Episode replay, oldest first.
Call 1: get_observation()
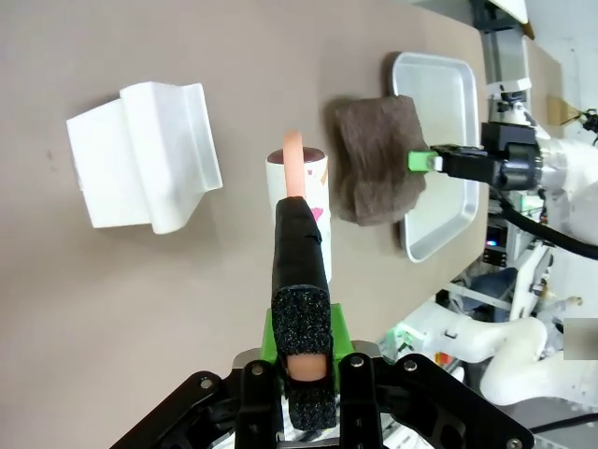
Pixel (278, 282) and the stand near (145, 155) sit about 0.157 m from each other.
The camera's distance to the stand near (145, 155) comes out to 0.210 m.
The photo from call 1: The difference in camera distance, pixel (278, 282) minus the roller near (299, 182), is -0.083 m.
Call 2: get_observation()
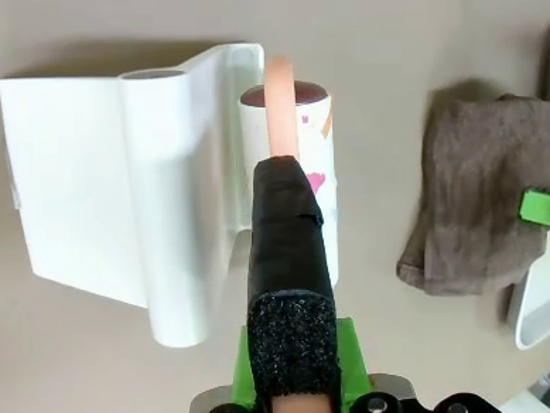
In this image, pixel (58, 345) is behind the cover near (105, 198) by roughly 0.066 m.
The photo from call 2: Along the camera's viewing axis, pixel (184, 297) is 0.193 m out.
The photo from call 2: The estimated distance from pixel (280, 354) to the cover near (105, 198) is 0.125 m.
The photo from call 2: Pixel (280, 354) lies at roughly 0.112 m from the camera.
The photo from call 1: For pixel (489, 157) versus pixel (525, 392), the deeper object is pixel (525, 392).
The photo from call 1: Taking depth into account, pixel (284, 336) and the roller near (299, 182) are 0.110 m apart.
